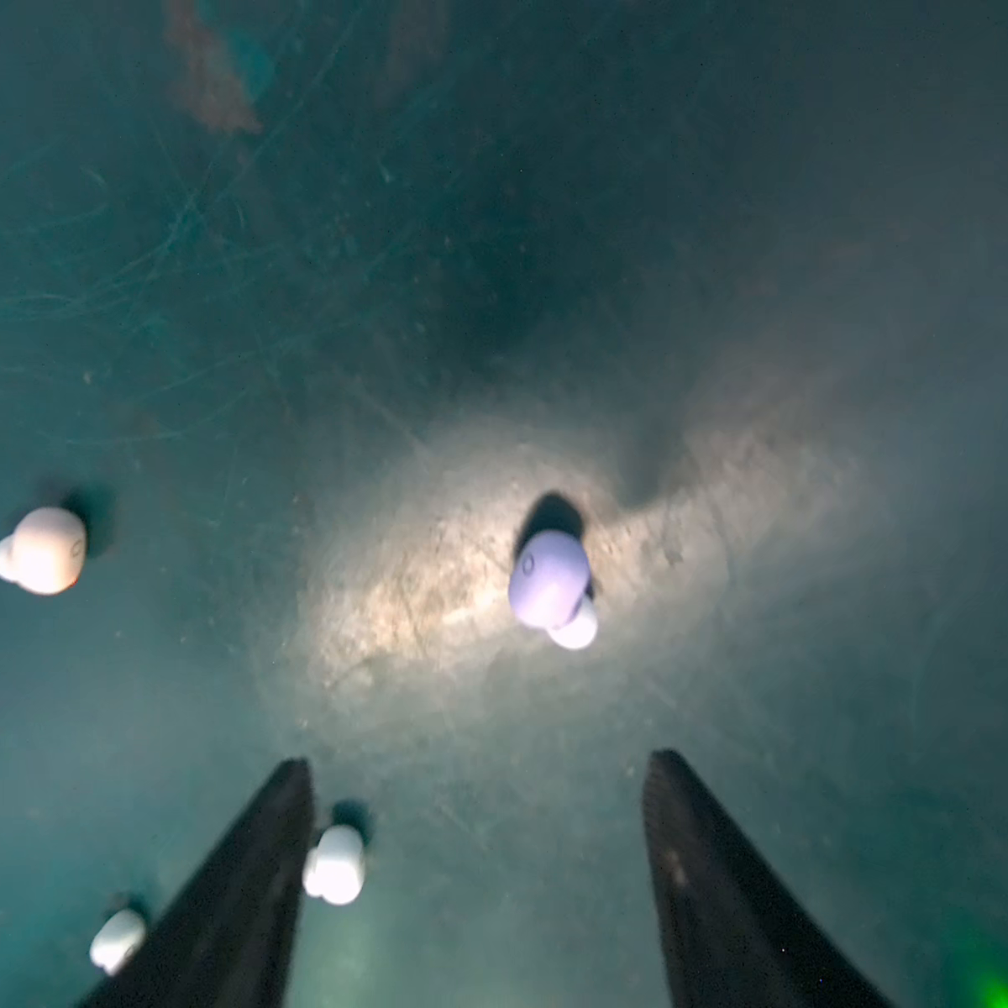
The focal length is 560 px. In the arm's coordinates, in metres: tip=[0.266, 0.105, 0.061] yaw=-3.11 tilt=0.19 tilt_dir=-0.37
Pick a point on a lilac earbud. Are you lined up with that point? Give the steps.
Lilac earbud: at (553, 585)
Spot straight below the gripper: (490, 595)
Error right in the image ≈ 0.015 m
Error up in the image ≈ 0.016 m
Image right, in the arm's axes = (cos(yaw), sin(yaw)) = (cos(-3.11), sin(-3.11)) = (-1.000, -0.032)
Image up, in the arm's axes = (-sin(yaw), cos(yaw)) = (0.032, -1.000)
Move = error right × image right + error up × image up = 0.015 × (-1.000, -0.032) + 0.016 × (0.032, -1.000) = (-0.014, -0.016) m
Target = tip + move = (0.266, 0.105) + (-0.014, -0.016) = (0.252, 0.089) m
Distance to move = √((-0.014)² + (-0.016)²) = 0.021 m
Lined up (within 0.02 m)? 0.021 ≥ 0.02, so no
